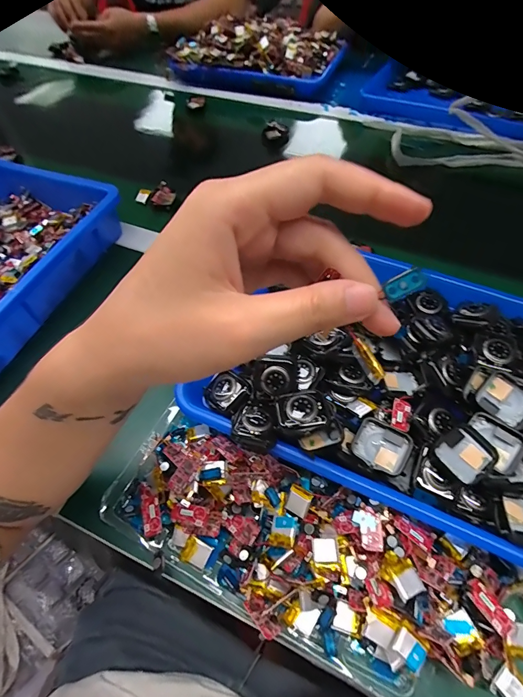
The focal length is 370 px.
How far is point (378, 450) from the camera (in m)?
0.285
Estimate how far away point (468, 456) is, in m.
0.272
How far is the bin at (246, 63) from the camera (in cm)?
74.4
